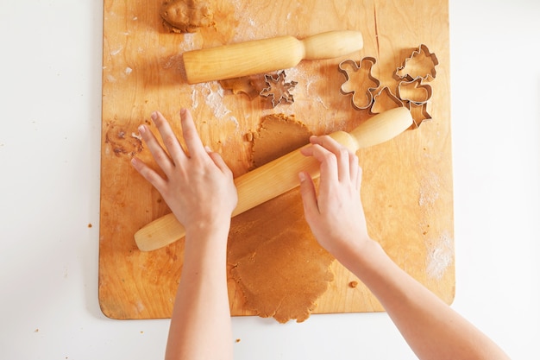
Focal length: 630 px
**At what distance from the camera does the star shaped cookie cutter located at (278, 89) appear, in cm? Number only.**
92.6

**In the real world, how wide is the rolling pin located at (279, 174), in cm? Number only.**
4.5

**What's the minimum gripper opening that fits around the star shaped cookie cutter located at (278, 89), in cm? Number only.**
5.8

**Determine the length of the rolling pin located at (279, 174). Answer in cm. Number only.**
43.2

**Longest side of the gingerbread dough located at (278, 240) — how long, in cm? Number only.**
30.5

